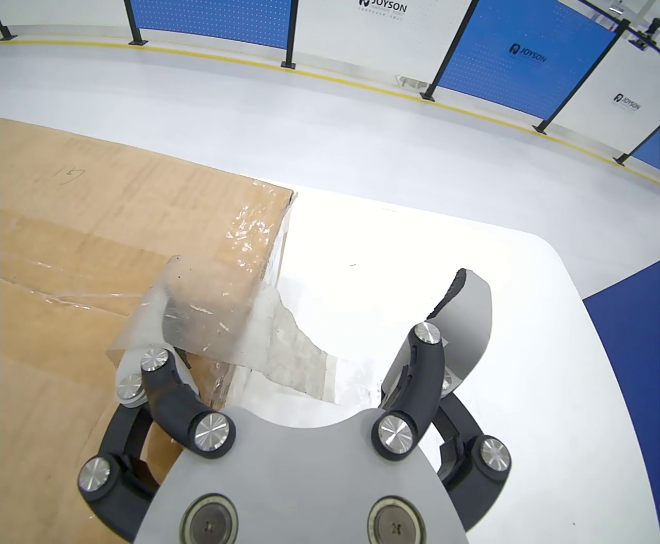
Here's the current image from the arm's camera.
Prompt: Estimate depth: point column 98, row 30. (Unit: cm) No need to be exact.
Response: 204

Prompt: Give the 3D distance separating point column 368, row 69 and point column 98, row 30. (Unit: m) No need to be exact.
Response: 2.51

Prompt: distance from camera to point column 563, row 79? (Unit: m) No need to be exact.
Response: 2.26

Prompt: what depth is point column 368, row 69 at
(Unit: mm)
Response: 2313

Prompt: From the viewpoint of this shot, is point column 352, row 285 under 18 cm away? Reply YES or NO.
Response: NO

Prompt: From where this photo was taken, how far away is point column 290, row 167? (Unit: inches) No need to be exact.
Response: 58

